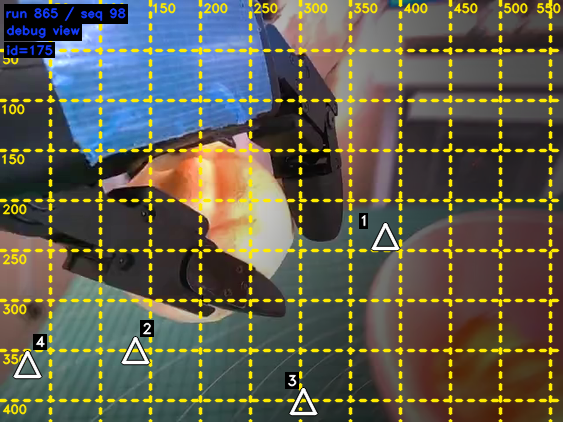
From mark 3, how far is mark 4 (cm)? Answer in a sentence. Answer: They're about 21.1 cm apart.
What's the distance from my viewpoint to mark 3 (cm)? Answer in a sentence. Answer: I'd say 23.2 cm.
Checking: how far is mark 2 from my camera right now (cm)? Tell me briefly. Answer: Estimated at 27.0 cm.
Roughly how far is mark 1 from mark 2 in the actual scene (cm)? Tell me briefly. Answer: Estimated: 27.3 cm.
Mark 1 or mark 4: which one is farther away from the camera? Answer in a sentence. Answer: Mark 1 sits farther back.
